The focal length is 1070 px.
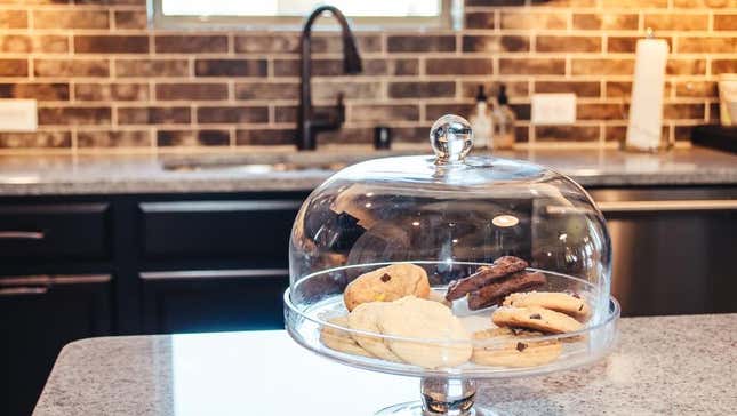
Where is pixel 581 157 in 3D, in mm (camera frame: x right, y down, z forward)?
(630, -151, 3180)

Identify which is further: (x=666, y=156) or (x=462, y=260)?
(x=666, y=156)

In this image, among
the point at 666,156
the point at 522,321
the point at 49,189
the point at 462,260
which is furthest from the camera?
the point at 666,156

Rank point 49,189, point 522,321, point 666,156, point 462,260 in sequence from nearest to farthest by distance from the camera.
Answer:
point 522,321
point 462,260
point 49,189
point 666,156

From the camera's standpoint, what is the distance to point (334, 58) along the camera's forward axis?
335 centimetres

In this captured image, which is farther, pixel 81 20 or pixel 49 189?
pixel 81 20

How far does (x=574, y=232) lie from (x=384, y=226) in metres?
0.22

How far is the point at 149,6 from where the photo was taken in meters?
3.26

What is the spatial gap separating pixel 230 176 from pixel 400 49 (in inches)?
36.4

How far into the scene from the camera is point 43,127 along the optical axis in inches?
128

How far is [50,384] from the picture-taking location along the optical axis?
4.15ft

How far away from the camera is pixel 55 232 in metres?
2.65

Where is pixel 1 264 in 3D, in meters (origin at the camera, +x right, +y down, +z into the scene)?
(-0.90, 0.14, 2.64)

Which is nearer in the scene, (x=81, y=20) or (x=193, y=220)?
(x=193, y=220)

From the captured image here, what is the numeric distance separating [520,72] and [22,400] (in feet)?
5.90

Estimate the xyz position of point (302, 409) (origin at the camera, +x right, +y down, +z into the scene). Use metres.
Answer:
(-0.07, 0.22, 1.16)

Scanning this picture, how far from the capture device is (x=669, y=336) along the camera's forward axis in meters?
1.47

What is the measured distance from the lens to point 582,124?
3.50 m

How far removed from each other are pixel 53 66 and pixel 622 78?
5.88ft

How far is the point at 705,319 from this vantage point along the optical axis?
5.16 feet

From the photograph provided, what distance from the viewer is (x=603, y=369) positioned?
133 cm

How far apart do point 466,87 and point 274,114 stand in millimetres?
618

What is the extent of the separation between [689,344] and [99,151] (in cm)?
227
